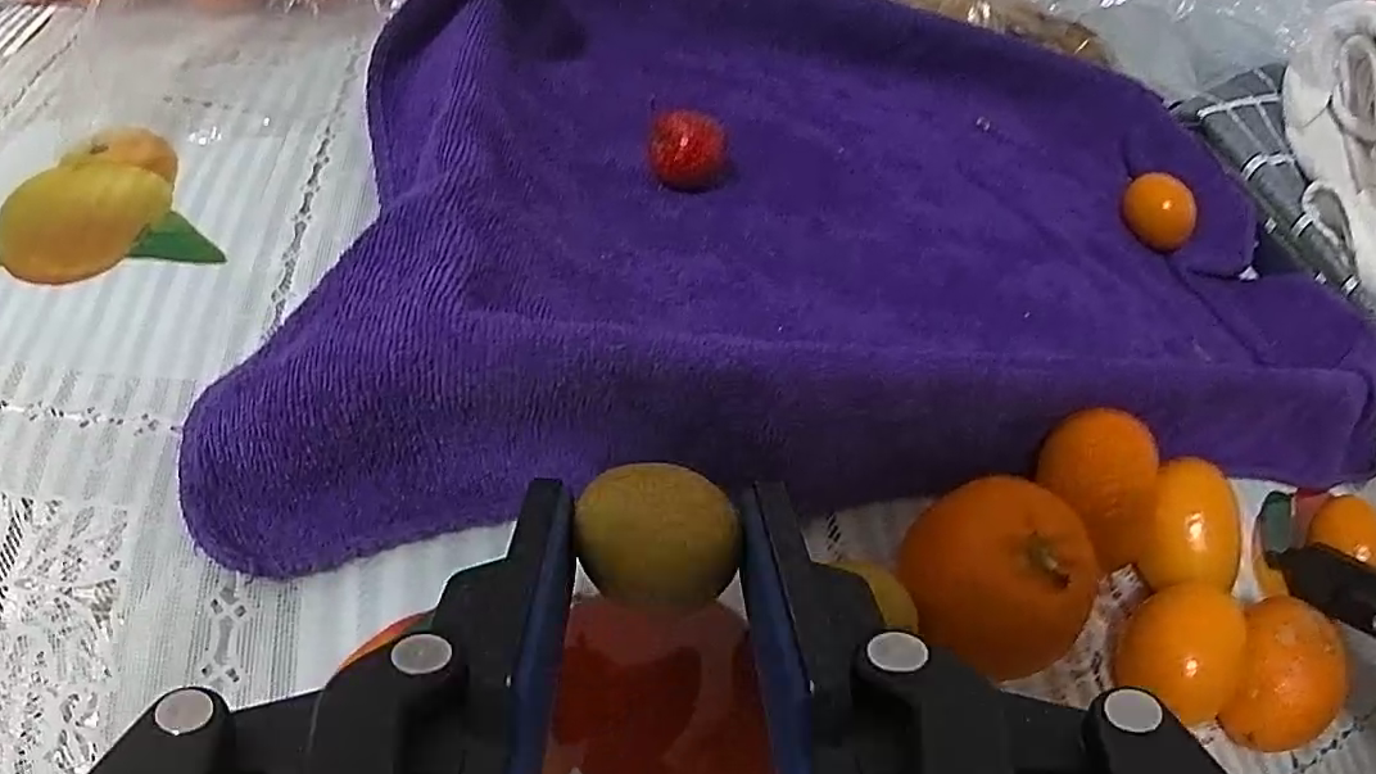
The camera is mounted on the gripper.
* **grip width for the small red fruit at (684, 148):** 2.3 centimeters
* **the small red fruit at (684, 148) or the greenish-yellow fruit at (656, 533) farther away:** the small red fruit
* **deeper object, the small orange at (1159, 212) vs the purple towel at (861, 286):** the small orange
